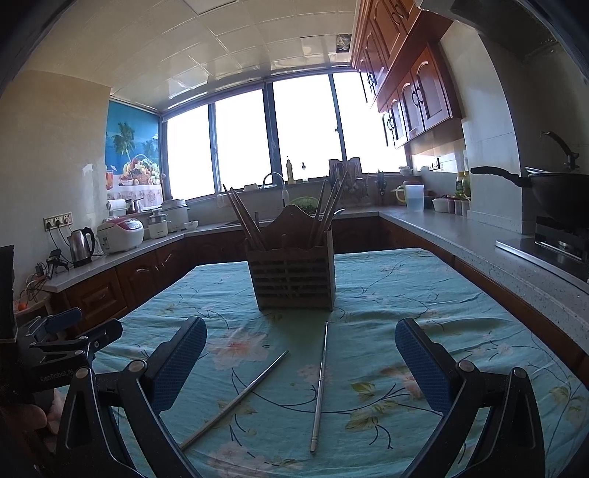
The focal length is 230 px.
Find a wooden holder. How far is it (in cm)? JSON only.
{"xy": [289, 278], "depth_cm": 38.7}
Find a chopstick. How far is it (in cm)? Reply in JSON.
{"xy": [248, 389], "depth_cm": 21.8}
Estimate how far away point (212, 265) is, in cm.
75.7
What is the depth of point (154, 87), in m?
1.42
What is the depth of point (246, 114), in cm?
199.3
